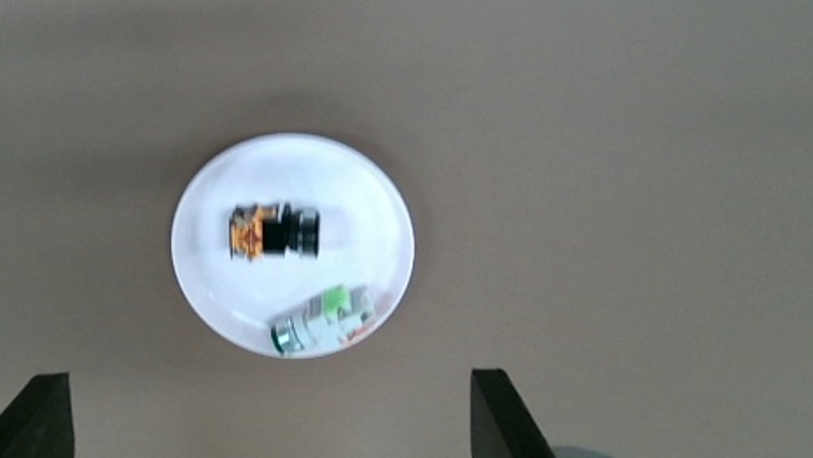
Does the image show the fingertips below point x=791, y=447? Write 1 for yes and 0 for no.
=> 0
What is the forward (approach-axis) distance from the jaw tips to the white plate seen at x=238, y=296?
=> 36.5 cm
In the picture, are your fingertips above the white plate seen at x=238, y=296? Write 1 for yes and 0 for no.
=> 0
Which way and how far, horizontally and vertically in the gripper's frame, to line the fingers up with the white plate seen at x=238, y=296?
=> 4.7 cm left and 11.0 cm down
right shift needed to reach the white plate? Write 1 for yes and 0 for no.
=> 0
